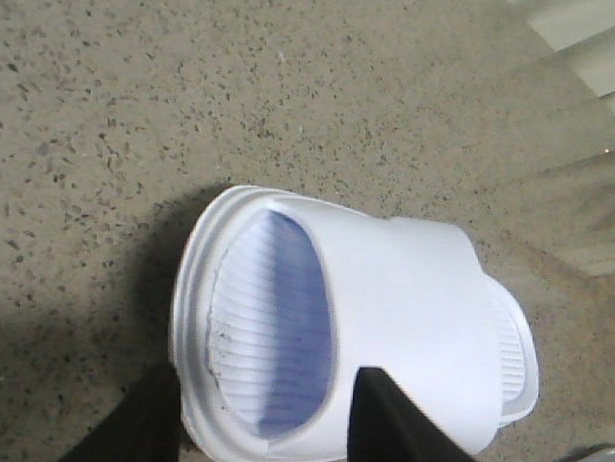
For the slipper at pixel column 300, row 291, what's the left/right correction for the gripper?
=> Right by 1cm.
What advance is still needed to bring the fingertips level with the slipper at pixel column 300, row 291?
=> 9cm.
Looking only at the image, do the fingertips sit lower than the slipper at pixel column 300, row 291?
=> Yes.
